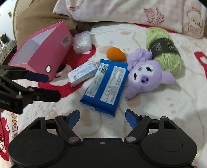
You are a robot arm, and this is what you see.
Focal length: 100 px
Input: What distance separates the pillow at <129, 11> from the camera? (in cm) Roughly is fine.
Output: That's 25 centimeters.
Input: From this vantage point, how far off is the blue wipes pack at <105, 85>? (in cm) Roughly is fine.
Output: The camera is 21 centimeters from the blue wipes pack at <105, 85>.
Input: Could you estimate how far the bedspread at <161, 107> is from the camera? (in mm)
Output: The camera is 162 millimeters from the bedspread at <161, 107>.
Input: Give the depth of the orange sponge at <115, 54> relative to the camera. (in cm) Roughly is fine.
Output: It's about 22 centimeters away.
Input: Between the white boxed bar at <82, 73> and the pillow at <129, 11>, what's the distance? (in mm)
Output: Looks like 279 millimeters.
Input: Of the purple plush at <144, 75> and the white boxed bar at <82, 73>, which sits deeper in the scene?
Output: The white boxed bar is deeper.
